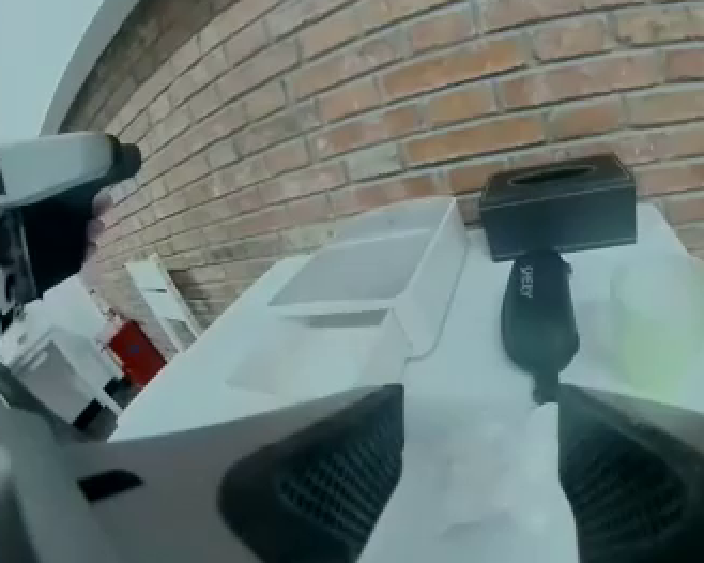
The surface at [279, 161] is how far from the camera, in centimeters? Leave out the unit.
65.3
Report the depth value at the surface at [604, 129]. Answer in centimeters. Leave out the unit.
32.3
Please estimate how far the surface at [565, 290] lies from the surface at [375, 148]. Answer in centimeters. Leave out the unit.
39.8
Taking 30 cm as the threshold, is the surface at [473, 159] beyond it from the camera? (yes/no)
Yes.
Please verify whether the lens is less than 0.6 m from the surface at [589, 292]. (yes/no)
Yes.
